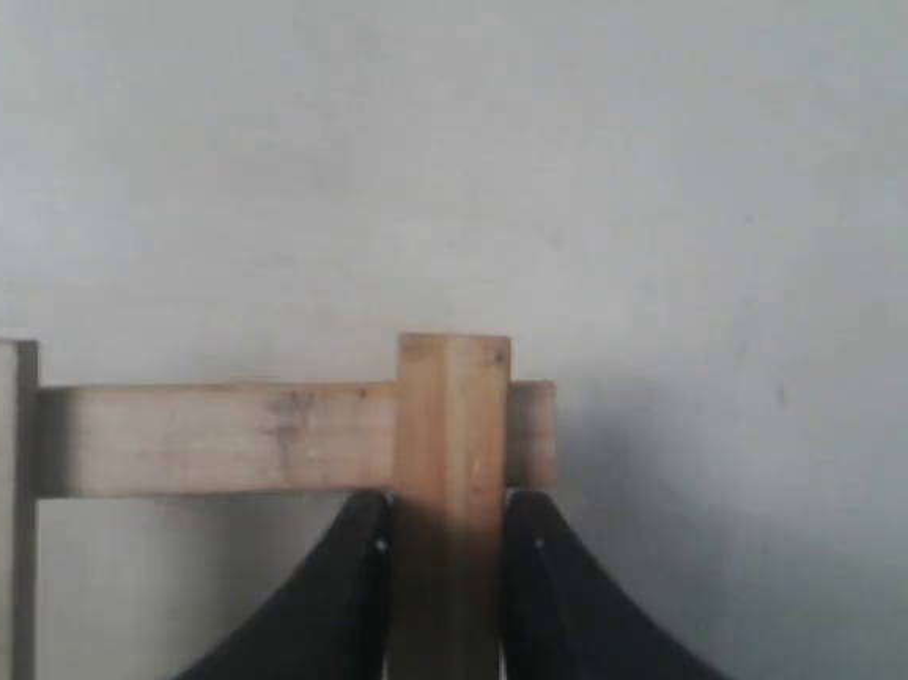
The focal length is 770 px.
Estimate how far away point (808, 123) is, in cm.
16.6
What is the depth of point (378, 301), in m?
0.166
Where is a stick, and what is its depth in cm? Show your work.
Location: (454, 376)
Edges: (394, 544), (500, 548)
Size in pixels = √((500 − 394)² + (548 − 544)²) = 106 px
True size ≈ 1.3 cm
Distance from the camera = focal length × true size ÷ size in pixels = 770 × 1.3 ÷ 106 = 9.4 cm
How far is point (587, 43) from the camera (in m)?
0.165
